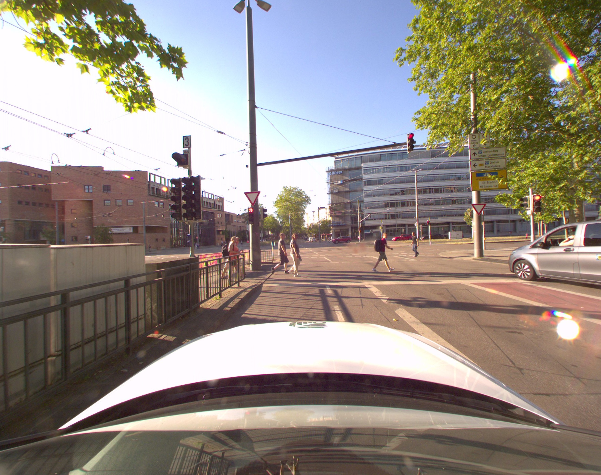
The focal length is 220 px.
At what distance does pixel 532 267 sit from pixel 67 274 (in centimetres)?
1090

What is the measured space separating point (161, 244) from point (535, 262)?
71.6 metres

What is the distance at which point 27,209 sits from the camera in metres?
53.4

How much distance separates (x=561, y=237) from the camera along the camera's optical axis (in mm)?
6463

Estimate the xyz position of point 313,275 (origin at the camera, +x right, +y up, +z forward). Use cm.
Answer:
(38, -161, 926)

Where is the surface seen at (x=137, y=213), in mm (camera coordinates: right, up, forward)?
(-42105, 5538, 56590)

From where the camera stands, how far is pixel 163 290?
11.6 ft

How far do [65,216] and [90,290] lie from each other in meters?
76.4

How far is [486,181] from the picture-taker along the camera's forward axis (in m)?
13.8

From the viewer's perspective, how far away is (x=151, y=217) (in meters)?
58.6

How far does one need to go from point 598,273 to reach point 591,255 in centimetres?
44

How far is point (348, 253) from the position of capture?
66.7 ft

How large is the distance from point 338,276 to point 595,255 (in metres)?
6.76

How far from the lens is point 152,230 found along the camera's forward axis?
206ft

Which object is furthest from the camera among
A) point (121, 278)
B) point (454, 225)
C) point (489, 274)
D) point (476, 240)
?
point (454, 225)

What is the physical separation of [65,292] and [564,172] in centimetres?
2094

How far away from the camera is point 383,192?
207ft

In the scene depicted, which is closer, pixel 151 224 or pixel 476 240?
pixel 476 240

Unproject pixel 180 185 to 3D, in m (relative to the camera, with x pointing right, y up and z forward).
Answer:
(-3.90, 1.57, 7.05)

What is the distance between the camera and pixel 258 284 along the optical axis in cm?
758

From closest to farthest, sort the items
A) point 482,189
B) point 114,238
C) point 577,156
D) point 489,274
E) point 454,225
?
point 489,274 → point 577,156 → point 482,189 → point 114,238 → point 454,225

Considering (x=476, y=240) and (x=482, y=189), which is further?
(x=476, y=240)
